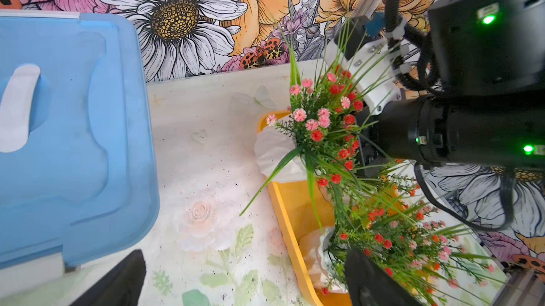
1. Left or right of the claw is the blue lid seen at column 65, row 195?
Left.
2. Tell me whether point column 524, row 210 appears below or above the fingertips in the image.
Above.
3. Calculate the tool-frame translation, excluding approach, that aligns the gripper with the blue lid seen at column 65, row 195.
Left 16.5 cm and down 3.2 cm.
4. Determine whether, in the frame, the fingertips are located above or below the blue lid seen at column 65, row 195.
Below.
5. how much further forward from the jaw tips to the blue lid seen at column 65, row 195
8.3 cm.
